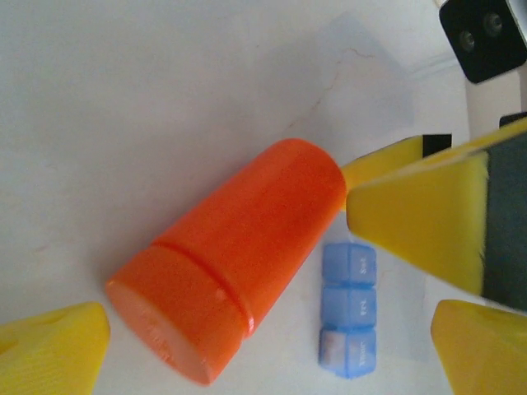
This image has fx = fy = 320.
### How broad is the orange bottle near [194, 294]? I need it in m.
Close to 0.047 m.

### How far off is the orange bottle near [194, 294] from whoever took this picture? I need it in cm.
10.1 cm.

